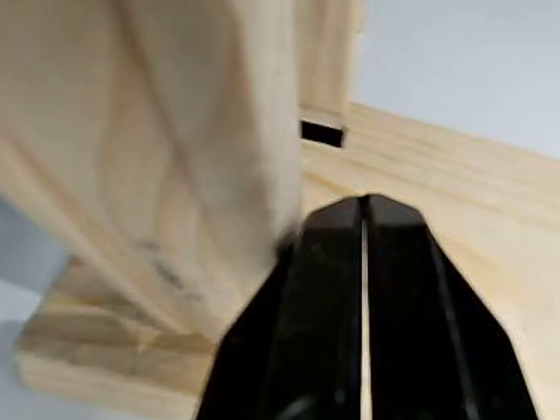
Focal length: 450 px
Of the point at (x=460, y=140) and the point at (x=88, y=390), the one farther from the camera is the point at (x=460, y=140).
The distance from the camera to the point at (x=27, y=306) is 15.4 centimeters.
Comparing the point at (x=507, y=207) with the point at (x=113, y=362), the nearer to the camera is the point at (x=113, y=362).
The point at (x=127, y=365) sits 12.5 centimeters from the camera.
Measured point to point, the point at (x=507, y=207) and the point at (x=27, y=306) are 17.1 centimeters apart.
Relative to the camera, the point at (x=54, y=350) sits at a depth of 12.7 centimeters.
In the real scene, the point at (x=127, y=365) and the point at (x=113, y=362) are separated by 0.3 centimeters, point to point.
